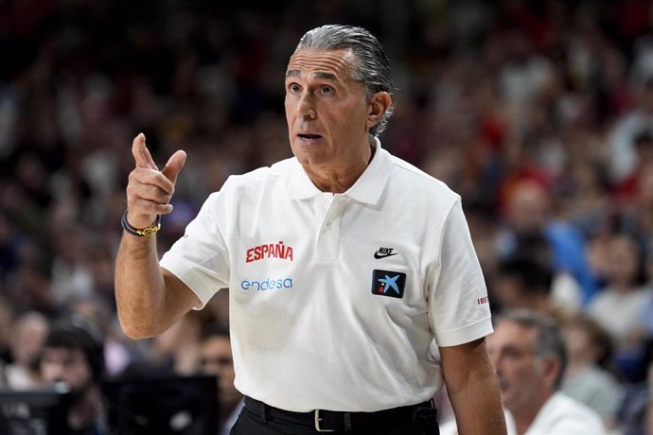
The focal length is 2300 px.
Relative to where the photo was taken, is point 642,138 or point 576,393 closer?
point 576,393

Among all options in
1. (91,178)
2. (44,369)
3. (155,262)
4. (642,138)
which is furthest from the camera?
(91,178)

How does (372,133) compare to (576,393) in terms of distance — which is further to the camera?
(576,393)

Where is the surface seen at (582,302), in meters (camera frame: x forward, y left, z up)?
(16.03, -1.79, -0.59)

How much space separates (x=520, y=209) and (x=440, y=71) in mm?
7327

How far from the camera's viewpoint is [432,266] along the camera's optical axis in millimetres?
6254

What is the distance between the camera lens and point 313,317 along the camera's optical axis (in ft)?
20.4

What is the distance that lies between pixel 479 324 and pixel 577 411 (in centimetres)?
355

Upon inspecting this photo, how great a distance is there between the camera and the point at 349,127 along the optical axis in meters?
6.33

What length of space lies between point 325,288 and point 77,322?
569 cm

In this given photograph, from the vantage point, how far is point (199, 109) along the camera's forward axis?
24625 millimetres

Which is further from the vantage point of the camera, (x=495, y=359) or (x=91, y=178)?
(x=91, y=178)

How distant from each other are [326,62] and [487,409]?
1.05 meters

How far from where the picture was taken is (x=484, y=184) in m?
20.0

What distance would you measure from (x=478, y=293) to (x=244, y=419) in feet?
2.46

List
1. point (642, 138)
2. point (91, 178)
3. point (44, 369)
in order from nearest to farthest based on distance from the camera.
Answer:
1. point (44, 369)
2. point (642, 138)
3. point (91, 178)

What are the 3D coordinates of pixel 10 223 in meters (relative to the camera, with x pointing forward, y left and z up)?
(21.14, 2.90, -0.06)

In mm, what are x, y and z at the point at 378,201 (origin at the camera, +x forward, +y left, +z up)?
(6434, -144, 44)

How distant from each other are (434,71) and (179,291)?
18.3 meters

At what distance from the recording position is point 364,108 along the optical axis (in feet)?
20.9

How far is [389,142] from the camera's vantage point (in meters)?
22.5

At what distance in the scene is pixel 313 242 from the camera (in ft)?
20.7

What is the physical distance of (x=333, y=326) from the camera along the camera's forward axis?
6.18 metres
